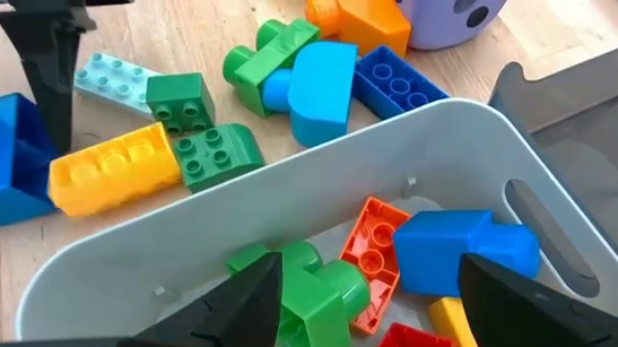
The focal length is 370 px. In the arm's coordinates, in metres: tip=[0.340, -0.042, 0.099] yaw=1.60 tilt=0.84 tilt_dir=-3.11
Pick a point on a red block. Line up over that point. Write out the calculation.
Red block: pixel (367, 252)
Spot straight below the gripper: (362, 307)
Offset right in the picture ≈ 0.004 m
Offset up in the picture ≈ 0.029 m
Picture right, in the arm's axes = (cos(yaw), sin(yaw)) = (cos(1.60), sin(1.60)) = (-0.029, 1.000)
Picture up, in the arm's axes = (-sin(yaw), cos(yaw)) = (-1.000, -0.029)
Move = offset right × picture right + offset up × picture up = 0.004 × (-0.029, 1.000) + 0.029 × (-1.000, -0.029) = (-0.029, 0.003) m
Target = tip + move = (0.340, -0.042) + (-0.029, 0.003) = (0.311, -0.039) m
Length of the move = √((-0.029)² + 0.003²) = 0.029 m
Lined up to begin with (within 0.02 m)? 0.029 ≥ 0.02, so no
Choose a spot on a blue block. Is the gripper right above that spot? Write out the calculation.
Blue block: pixel (441, 235)
Spot straight below the gripper: (362, 307)
Offset right in the picture ≈ 0.035 m
Offset up in the picture ≈ 0.027 m
Picture right, in the arm's axes = (cos(yaw), sin(yaw)) = (cos(1.60), sin(1.60)) = (-0.029, 1.000)
Picture up, in the arm's axes = (-sin(yaw), cos(yaw)) = (-1.000, -0.029)
Move = offset right × picture right + offset up × picture up = 0.035 × (-0.029, 1.000) + 0.027 × (-1.000, -0.029) = (-0.028, 0.034) m
Target = tip + move = (0.340, -0.042) + (-0.028, 0.034) = (0.312, -0.008) m
Length of the move = √((-0.028)² + 0.034²) = 0.044 m
Lined up (within 0.02 m)? 0.044 ≥ 0.02, so no
